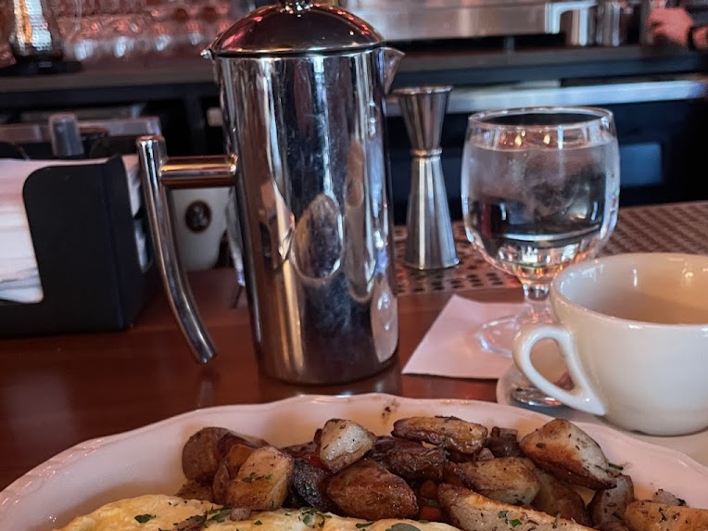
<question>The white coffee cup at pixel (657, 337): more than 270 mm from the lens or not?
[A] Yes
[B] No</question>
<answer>[A]</answer>
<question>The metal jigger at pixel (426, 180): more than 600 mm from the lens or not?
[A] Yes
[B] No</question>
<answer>[A]</answer>
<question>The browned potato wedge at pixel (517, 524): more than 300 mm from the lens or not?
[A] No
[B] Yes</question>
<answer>[B]</answer>
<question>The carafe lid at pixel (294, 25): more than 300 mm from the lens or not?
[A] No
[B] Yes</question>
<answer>[B]</answer>
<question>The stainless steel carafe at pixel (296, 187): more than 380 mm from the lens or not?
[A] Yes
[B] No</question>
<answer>[A]</answer>
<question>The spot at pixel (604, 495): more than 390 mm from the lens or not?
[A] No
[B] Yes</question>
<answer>[B]</answer>
